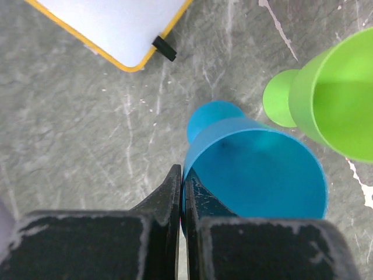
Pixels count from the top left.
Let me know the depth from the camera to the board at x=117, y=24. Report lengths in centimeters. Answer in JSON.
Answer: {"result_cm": 25.5}
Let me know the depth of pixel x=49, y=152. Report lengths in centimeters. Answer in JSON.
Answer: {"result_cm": 35.5}
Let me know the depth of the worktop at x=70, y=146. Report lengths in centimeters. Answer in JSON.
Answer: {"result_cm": 34.9}
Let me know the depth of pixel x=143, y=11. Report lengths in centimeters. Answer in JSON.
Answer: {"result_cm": 25.8}
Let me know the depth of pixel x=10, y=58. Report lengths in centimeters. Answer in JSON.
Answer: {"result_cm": 33.6}
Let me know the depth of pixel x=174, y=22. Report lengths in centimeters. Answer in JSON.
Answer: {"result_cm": 27.4}
